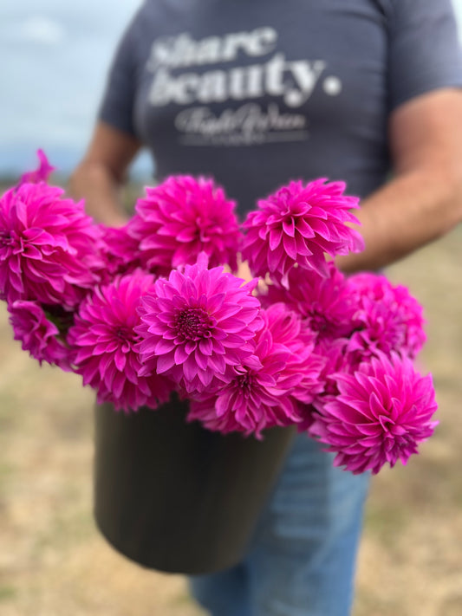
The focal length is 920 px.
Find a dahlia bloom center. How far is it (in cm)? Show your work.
Pixel: (194, 324)
Edges: (176, 320), (212, 327)
Size in the image = √((212 − 176)² + (327 − 320)²) = 37 px
Real size ≈ 3.2 cm
Depth = focal length × real size / size in the image = 920 × 3.2 / 37 = 79.6 cm
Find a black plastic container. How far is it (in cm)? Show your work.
Pixel: (179, 487)
Edges: (94, 473), (264, 501)
Size in the image = √((264 − 94)² + (501 − 473)²) = 172 px
Real size ≈ 20.4 cm
Depth = focal length × real size / size in the image = 920 × 20.4 / 172 = 109.1 cm
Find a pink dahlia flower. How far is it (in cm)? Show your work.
Pixel: (114, 346)
Edges: (106, 285), (125, 410)
Size in the image = √((125 − 106)² + (410 − 285)²) = 126 px
Real size ≈ 12.1 cm
Depth = focal length × real size / size in the image = 920 × 12.1 / 126 = 88.3 cm
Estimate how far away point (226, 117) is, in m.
1.378
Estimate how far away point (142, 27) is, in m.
1.557
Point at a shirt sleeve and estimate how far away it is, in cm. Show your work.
Pixel: (121, 85)
Edges: (116, 127), (135, 16)
Size in the image = √((135 − 116)² + (127 − 16)²) = 113 px
Real size ≈ 19.8 cm
Depth = focal length × real size / size in the image = 920 × 19.8 / 113 = 161.2 cm
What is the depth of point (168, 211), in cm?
92.6
